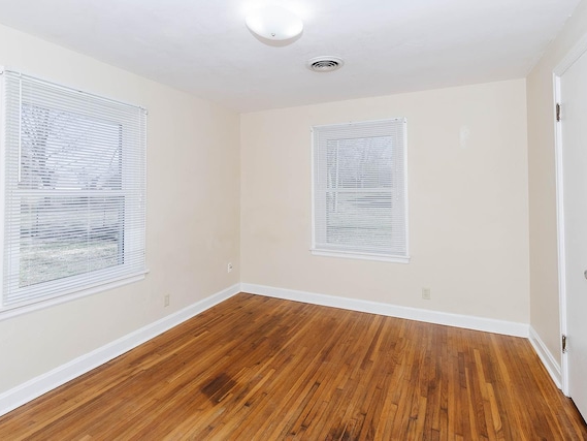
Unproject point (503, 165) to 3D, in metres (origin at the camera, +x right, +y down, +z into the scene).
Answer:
(2.06, -0.54, 3.08)

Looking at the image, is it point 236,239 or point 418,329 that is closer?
point 418,329

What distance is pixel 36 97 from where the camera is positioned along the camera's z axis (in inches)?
85.5

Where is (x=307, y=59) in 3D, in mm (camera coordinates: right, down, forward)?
(119, -1329, 2587)

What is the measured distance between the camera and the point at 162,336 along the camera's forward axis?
3111mm

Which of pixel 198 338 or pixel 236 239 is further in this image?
pixel 236 239

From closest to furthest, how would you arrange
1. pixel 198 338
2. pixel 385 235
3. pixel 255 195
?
pixel 198 338, pixel 385 235, pixel 255 195

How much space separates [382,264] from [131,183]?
2773 mm

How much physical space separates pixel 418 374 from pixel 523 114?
102 inches

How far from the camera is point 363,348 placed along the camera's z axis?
285 centimetres

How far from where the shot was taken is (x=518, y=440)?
174 centimetres

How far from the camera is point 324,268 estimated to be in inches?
157

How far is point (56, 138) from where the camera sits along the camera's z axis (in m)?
2.29

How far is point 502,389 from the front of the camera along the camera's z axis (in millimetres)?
2204

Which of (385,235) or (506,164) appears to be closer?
(506,164)

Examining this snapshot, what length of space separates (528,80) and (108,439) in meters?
4.26

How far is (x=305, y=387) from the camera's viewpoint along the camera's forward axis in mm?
2258

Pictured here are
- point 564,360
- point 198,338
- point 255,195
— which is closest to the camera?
point 564,360

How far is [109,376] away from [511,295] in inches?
144

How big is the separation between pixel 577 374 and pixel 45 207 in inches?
146

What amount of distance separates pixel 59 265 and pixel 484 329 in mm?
3881

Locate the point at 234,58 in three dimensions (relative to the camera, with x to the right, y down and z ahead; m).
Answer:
(-0.48, -1.33, 2.56)

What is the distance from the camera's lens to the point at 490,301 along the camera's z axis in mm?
3186
